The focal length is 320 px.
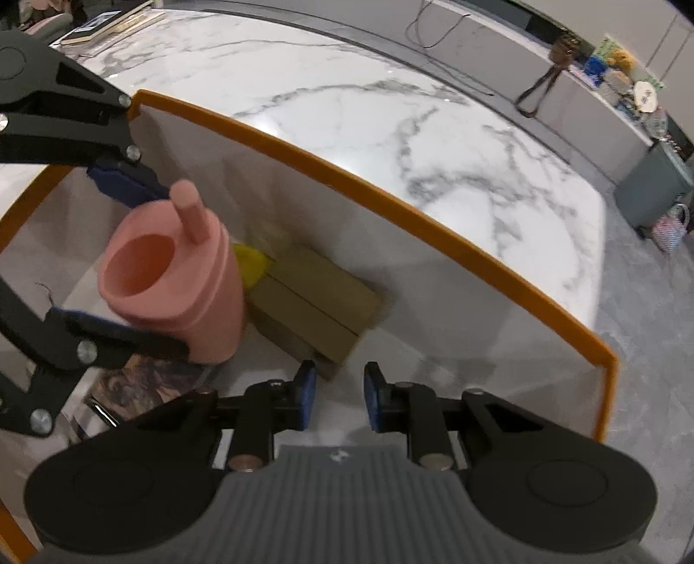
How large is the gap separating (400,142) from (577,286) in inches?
8.92

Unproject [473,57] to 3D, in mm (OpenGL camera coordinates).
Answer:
(614, 1098, -1134)

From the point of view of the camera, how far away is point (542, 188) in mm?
307

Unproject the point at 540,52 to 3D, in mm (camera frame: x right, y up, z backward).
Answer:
(897, 1086, -959)

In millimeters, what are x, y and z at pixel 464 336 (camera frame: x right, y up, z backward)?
(62, -23, -156)

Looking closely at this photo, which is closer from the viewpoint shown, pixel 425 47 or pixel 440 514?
pixel 440 514

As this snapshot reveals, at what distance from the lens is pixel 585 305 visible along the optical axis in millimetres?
248

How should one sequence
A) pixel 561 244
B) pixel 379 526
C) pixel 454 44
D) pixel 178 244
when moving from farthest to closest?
pixel 454 44 > pixel 561 244 > pixel 178 244 > pixel 379 526

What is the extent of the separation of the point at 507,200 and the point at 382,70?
25.1cm

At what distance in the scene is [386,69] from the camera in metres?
0.370

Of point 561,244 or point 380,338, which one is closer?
point 380,338

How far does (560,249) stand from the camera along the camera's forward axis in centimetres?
27.1

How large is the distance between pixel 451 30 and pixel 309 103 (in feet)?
4.553

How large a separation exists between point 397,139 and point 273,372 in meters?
0.249

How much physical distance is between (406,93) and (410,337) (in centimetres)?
31.8

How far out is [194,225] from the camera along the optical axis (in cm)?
10.2

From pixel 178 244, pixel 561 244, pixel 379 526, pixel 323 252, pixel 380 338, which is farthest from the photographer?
pixel 561 244

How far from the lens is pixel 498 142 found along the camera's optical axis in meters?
0.329

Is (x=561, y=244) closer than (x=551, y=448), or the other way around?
(x=551, y=448)

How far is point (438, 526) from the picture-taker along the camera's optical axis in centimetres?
3.7

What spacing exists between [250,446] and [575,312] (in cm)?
29.5

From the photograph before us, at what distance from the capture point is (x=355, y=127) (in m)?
0.297

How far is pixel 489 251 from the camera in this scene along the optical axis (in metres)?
0.253
